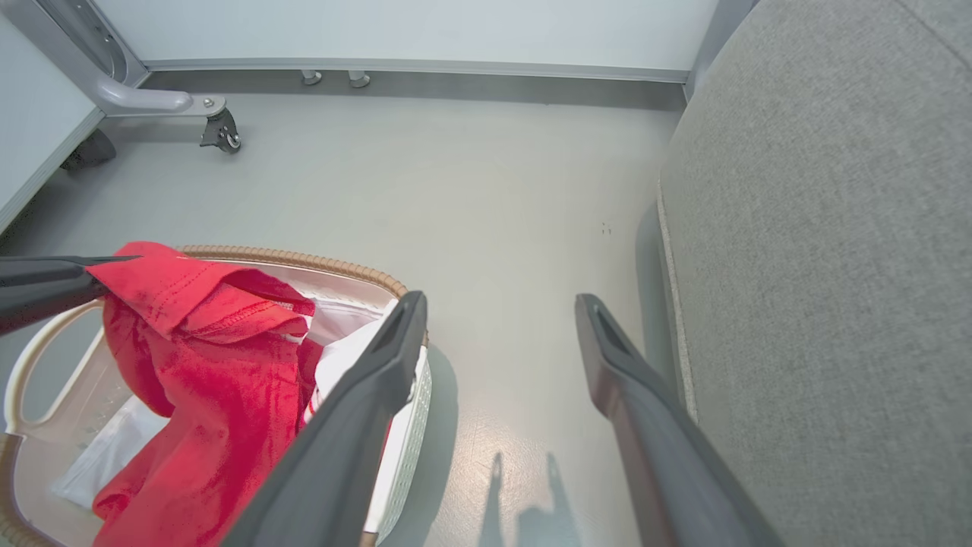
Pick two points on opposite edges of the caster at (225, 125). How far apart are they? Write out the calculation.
Actual size: about 6.3 cm
Edges: (219, 149), (229, 111)
Size in pixels = sqrt((229 - 219)^2 + (149 - 111)^2) = 39 px
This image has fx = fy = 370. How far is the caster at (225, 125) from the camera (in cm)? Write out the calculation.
Depth = focal length * actual size / size in pixels = 370 * 6.3 / 39 = 59.8 cm
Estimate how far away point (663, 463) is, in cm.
6.1
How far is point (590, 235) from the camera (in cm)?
49.6
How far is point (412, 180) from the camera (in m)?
0.56
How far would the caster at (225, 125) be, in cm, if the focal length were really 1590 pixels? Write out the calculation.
Depth = focal length * actual size / size in pixels = 1590 * 6.3 / 39 = 256.8 cm
